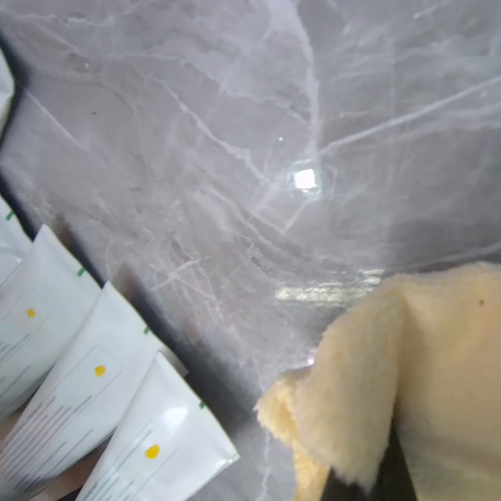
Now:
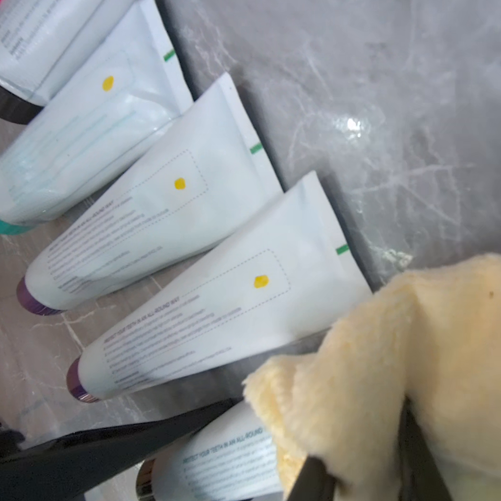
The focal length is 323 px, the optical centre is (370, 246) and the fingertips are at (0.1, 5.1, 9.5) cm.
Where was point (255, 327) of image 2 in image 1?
[106, 407]
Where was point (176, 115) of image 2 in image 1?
[22, 258]
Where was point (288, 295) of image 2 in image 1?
[124, 376]
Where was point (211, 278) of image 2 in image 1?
[61, 379]
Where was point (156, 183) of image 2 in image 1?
[14, 317]
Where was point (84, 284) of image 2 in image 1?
out of view
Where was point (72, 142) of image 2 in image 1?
out of view
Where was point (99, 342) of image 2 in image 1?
out of view
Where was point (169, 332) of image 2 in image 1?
[42, 432]
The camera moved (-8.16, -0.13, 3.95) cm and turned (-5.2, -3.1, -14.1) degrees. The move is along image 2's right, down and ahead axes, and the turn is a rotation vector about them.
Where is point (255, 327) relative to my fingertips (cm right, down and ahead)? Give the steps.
Same point in image 1: (106, 407)
Lens distortion: small
With the camera's turn undone = (106, 407) rotated by (5.2, 3.1, 14.1) degrees = (116, 305)
Shift in x = 116 - 255 = -139 px
Pixels from centre = 116 - 370 = -254 px
Depth = (focal length * move right - pixels from centre * move ahead) / shift = (323 * (-8.16) - (-254) * 3.95) / (-139) = (-2635.68 - (-1003.3)) / (-139) = -1632.38 / (-139) = 11.7 cm
Right of the camera ≈ -4.2 cm
Down from the camera ≈ 2.8 cm
Offset = (right, down, depth) - fingertips = (-4.2, 2.8, 11.7) - (0.1, 5.1, 9.5) = (-4.3, -2.3, 2.2) cm
Between the fingers? no
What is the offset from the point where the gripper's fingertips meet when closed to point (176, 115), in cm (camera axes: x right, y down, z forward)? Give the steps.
Same point in image 1: (22, 258)
Lens distortion: small
With the camera's turn undone = (22, 258) rotated by (5.2, 3.1, 14.1) degrees = (64, 150)
Shift in x = 64 - 176 = -112 px
Pixels from centre = 64 - 370 = -306 px
Depth = (focal length * move right - pixels from centre * move ahead) / shift = (323 * (-8.16) - (-306) * 3.95) / (-112) = (-2635.68 - (-1208.7)) / (-112) = -1426.98 / (-112) = 12.7 cm
Right of the camera ≈ -7.6 cm
Down from the camera ≈ -4.9 cm
Offset = (right, down, depth) - fingertips = (-7.6, -4.9, 12.7) - (0.1, 5.1, 9.5) = (-7.7, -10.0, 3.2) cm
Between the fingers? no
